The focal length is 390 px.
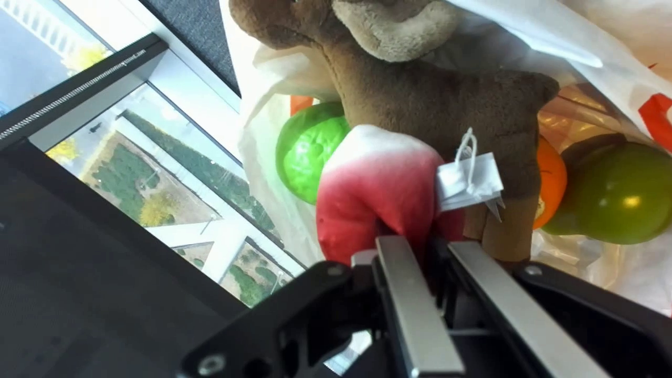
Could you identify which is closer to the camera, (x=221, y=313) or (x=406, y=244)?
(x=406, y=244)

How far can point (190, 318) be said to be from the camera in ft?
2.828

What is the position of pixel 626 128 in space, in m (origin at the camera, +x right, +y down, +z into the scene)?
(0.177, -0.038, 0.236)

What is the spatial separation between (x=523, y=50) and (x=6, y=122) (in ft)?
3.035

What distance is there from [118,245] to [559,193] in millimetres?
829

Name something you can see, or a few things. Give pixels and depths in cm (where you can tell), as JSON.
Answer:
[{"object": "small white tag", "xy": [469, 182], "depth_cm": 14.2}, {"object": "brown plush animal", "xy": [441, 100]}]

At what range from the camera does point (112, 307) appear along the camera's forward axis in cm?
77.5

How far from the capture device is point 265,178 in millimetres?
282

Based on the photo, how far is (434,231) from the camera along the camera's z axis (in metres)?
0.153

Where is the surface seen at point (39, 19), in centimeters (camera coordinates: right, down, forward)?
(-91.3, -52.4, 117.9)

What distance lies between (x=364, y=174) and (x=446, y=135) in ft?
0.163

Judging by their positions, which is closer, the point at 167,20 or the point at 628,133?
the point at 628,133

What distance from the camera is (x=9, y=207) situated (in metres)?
0.716

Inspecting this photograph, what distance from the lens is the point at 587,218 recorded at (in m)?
0.252

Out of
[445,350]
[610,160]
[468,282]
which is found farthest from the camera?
[610,160]

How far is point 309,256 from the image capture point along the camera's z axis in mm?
305

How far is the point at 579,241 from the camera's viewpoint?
0.307 meters

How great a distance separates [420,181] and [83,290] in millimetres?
829
